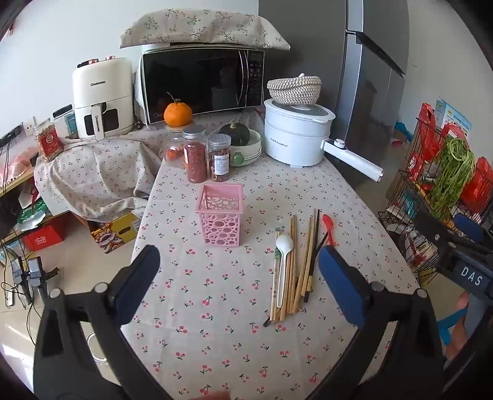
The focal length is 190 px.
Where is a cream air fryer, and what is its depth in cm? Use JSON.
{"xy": [101, 85], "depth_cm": 41.6}
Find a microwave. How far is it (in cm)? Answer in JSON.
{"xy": [209, 77], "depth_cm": 55.5}
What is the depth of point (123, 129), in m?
0.56
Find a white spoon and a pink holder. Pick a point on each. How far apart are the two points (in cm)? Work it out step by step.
White spoon: at (285, 245), depth: about 34.3 cm
Pink holder: at (219, 202), depth: about 37.4 cm
Offset across the image: about 14.9 cm
Depth offset = 37.4 - 34.3 = 3.1 cm
Straight-line distance = sqrt(offset across the image^2 + depth offset^2) = sqrt(14.9^2 + 3.1^2) = 15.2 cm
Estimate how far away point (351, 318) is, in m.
0.06
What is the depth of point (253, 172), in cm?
56.1
